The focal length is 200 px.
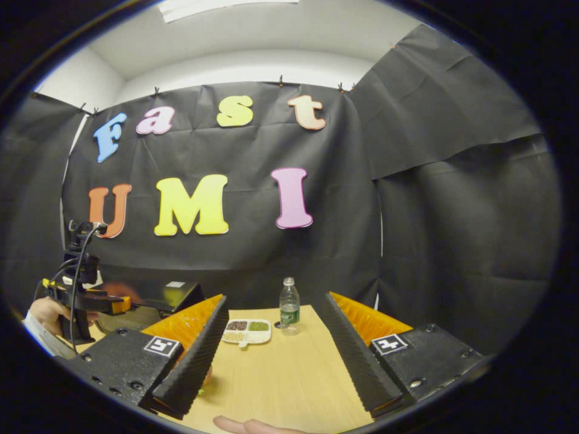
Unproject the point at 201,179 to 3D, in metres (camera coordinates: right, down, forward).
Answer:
(-0.402, -0.201, 0.822)

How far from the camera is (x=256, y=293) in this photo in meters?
0.81

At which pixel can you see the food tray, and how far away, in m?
(246, 330), 0.512 m

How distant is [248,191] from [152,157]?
1.826ft

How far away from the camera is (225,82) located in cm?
88.5

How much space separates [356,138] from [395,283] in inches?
33.59

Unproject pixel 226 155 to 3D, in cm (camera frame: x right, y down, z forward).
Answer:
(-29.5, -33.4, 85.4)

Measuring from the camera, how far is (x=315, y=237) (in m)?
0.88

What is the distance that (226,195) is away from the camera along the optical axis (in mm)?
836

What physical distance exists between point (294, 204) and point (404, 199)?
49.0 cm

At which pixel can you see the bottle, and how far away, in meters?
[289,314], 0.517 meters

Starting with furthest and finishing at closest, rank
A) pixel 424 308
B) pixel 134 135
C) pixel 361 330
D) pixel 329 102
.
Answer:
pixel 329 102
pixel 134 135
pixel 424 308
pixel 361 330

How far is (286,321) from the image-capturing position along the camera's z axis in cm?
51.7

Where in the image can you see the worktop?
(283, 373)

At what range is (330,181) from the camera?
921 mm

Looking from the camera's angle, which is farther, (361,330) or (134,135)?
(134,135)

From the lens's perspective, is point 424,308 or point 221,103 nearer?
point 424,308

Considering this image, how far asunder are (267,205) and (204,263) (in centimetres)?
40.9

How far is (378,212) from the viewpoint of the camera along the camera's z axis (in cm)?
89.9

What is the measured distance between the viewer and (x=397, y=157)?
0.72m
